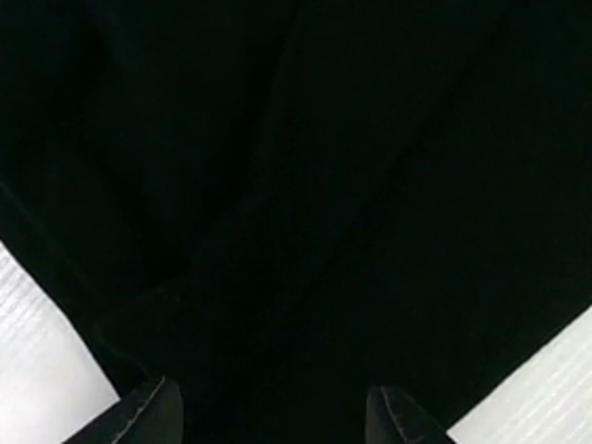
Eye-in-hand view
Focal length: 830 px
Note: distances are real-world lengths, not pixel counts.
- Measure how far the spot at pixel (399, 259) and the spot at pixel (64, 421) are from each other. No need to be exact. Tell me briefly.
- Just about 11 cm.
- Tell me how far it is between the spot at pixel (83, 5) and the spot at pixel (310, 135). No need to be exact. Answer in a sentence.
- I'd say 7 cm.
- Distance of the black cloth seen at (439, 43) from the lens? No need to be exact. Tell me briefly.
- Somewhere near 23 cm.
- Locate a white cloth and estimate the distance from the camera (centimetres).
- I'd need a view that shows the white cloth, and this one doesn't.
